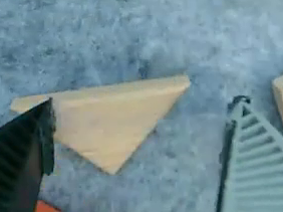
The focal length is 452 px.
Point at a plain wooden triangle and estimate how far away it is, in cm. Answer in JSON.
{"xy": [105, 121], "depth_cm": 12.2}
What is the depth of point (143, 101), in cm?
12.0
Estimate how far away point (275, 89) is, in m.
0.120
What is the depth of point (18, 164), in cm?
10.4
